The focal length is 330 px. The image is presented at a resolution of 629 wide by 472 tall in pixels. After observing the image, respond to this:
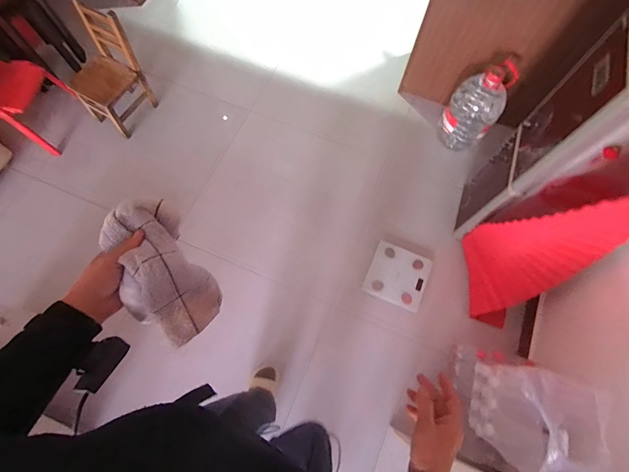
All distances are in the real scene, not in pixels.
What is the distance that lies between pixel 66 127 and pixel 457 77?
206.6cm

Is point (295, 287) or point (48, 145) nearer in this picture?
point (295, 287)

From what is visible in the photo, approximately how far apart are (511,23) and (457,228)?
892mm

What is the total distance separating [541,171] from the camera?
104.3 centimetres

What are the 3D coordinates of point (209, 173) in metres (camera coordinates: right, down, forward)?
(-0.553, -0.328, 1.747)

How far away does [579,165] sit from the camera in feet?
3.096

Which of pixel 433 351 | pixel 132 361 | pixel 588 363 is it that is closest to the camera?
pixel 588 363

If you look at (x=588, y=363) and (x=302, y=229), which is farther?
(x=302, y=229)

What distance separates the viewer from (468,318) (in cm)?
148.0

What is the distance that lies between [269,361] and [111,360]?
1.046 m

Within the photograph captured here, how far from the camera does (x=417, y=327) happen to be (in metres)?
1.526

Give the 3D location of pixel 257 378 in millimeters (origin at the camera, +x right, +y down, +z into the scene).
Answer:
(-234, 583, 1350)

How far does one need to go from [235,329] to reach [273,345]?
181 mm

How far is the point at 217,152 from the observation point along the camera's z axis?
180.0cm

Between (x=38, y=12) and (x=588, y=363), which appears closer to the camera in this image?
(x=588, y=363)

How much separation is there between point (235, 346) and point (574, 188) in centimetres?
136.8

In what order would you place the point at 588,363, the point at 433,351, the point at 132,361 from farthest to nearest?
the point at 433,351, the point at 132,361, the point at 588,363

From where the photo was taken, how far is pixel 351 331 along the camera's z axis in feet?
4.749

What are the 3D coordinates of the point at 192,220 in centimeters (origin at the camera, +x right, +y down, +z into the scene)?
(-60.9, -7.7, 165.7)

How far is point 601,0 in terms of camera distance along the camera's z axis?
1.256 meters

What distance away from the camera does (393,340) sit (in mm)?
1413

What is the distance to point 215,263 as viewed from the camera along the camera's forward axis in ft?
5.025

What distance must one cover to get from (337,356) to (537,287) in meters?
0.866
